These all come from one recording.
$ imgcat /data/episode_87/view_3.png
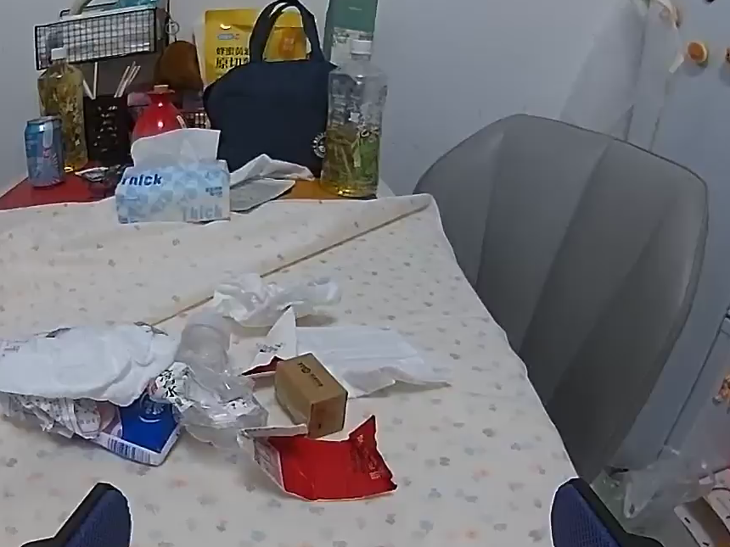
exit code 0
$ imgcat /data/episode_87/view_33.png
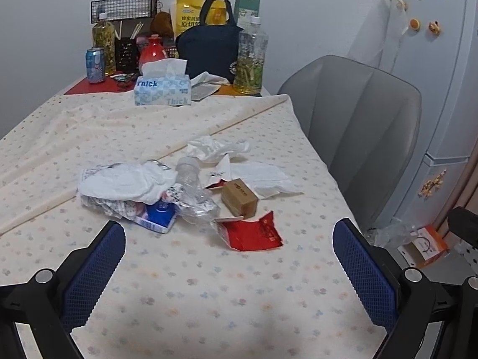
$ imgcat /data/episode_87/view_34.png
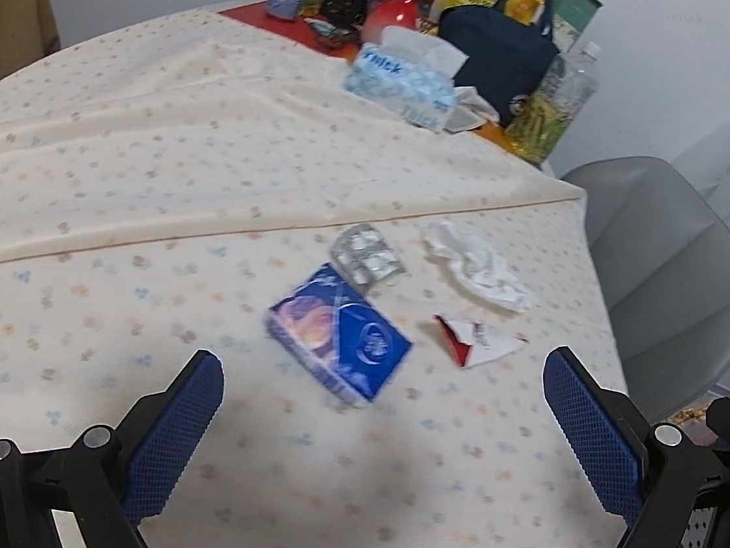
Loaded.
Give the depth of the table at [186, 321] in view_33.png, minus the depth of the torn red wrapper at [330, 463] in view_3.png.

-0.103 m

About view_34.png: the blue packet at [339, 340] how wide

0.070 m

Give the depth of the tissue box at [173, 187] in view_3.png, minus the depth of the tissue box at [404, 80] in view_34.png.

0.102 m

